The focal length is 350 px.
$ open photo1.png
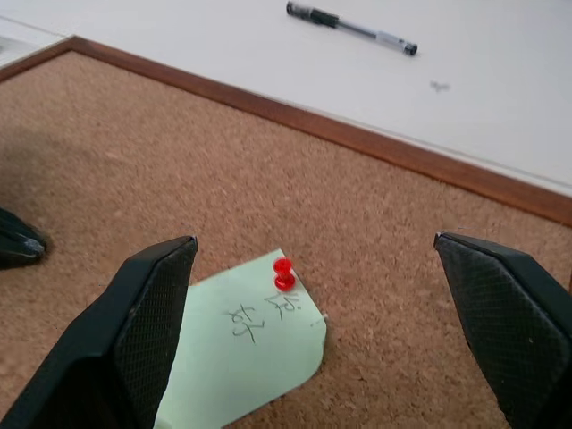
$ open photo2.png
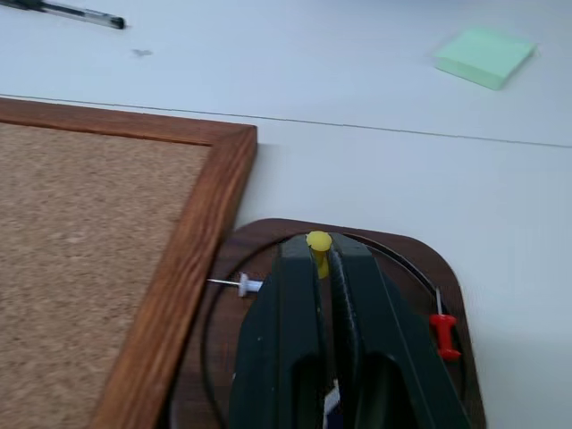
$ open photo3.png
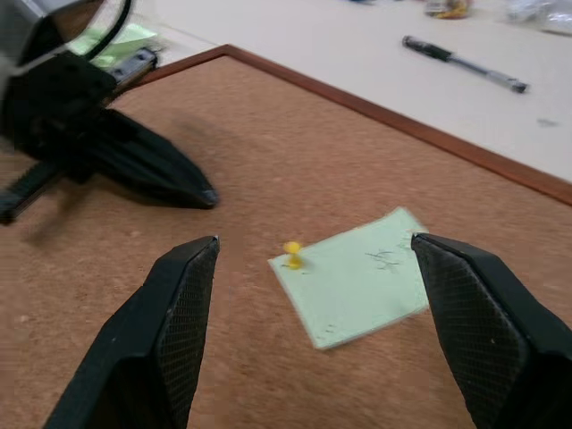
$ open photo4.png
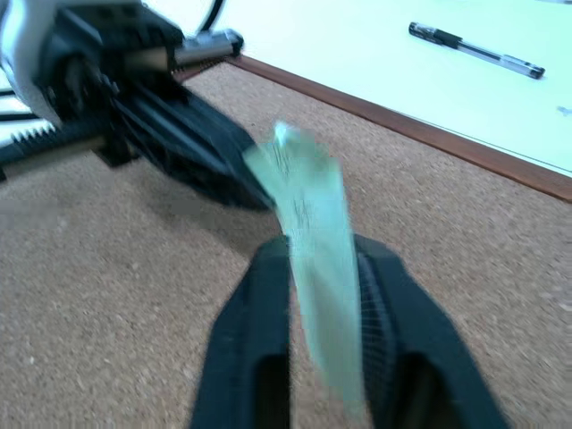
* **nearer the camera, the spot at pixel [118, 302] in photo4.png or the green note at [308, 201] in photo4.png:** The green note at [308, 201] in photo4.png
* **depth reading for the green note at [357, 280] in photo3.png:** 157 mm
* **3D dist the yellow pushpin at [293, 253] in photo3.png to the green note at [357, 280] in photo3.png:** 31 mm
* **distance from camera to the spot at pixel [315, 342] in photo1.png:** 118 mm
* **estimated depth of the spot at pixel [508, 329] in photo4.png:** 139 mm
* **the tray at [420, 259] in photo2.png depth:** 139 mm
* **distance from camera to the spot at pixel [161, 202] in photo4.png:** 211 mm
